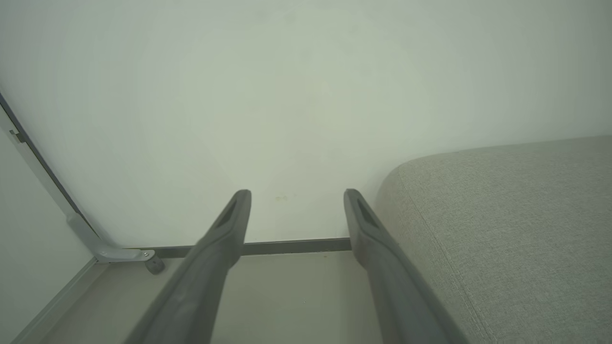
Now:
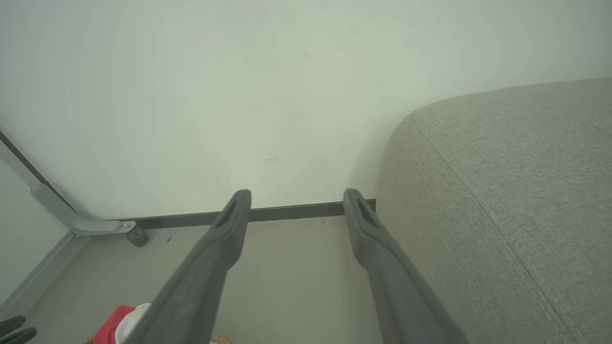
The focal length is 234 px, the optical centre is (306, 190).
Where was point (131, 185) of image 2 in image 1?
[155, 217]
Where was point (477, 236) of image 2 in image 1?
[436, 270]
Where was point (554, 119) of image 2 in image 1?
[501, 180]
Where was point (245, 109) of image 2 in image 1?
[262, 158]
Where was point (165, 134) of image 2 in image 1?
[192, 176]
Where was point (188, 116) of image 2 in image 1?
[213, 162]
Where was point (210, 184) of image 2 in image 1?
hidden
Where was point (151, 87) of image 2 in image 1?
[186, 139]
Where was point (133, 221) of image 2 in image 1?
[152, 250]
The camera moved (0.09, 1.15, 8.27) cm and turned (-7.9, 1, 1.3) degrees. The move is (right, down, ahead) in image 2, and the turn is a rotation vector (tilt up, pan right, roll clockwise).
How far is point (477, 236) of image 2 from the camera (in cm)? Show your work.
Match in image 1: (436, 270)
Lens distortion: small
Without the rotation = (436, 270) rotated by (7.9, -1, -1.3) degrees = (428, 232)
Shift in x = 428 - 477 = -49 px
Pixels from centre = 428 - 306 = 122 px
Depth = (focal length * move right - pixels from centre * move ahead) / shift = (234 * 0.09 - 122 * 8.27) / (-49) = (21.06 - 1008.94) / (-49) = -987.88 / (-49) = 20.2 cm
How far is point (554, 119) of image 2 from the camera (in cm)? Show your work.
Match in image 1: (501, 180)
Lens distortion: too large to triangulate
Depth ≈ 23.5 cm
